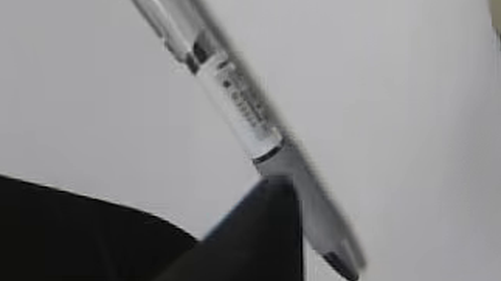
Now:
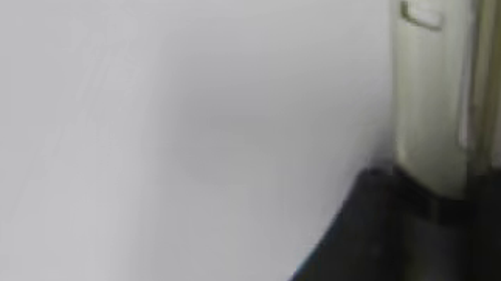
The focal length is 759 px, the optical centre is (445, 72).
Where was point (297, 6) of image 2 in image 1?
out of view
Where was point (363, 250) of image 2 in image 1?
on the gripper
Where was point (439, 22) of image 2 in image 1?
out of view
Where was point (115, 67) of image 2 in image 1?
out of view
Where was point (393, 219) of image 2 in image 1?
on the gripper
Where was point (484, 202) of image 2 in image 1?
on the gripper
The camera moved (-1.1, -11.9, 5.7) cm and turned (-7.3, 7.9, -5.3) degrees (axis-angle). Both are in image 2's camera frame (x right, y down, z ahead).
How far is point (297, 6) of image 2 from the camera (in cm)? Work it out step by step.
In image 1: out of view, so can't triangulate
Depth by eye ~ 10.0 cm
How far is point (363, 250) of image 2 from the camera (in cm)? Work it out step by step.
In image 1: it moves with the camera, so can't triangulate
Depth by eye ~ 9.2 cm
